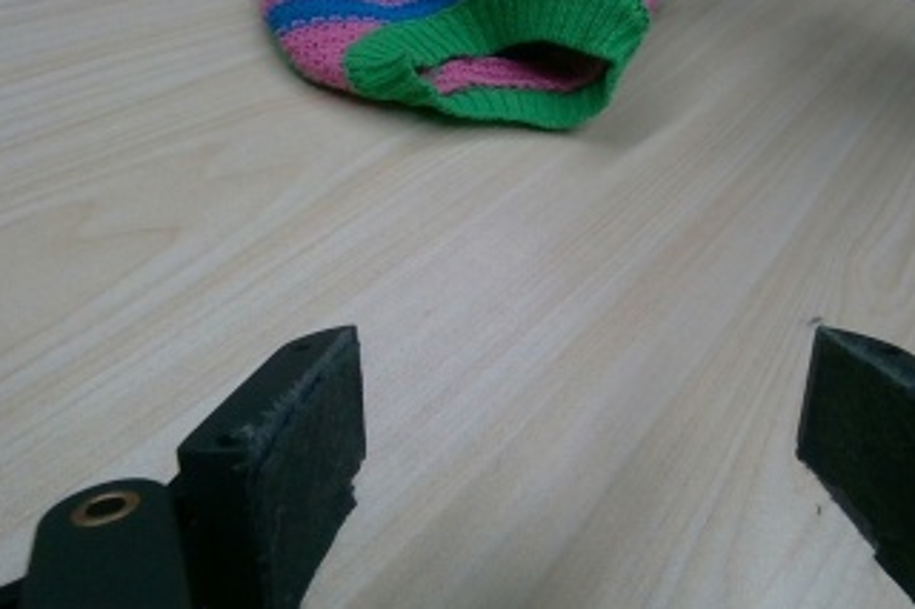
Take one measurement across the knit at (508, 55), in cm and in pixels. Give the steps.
Real size ~ 11.7 cm
Endpoints: (287, 55), (630, 55)
Size in the image = 630 - 287 = 343 px
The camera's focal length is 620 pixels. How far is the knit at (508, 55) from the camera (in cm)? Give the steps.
Distance = focal length * real size / size in the image = 620 * 11.7 / 343 = 21.1 cm
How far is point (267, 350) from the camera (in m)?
0.151
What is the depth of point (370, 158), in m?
0.200
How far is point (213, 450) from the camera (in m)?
0.061
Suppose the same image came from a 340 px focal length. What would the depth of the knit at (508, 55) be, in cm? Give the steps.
Distance = focal length * real size / size in the image = 340 * 11.7 / 343 = 11.6 cm
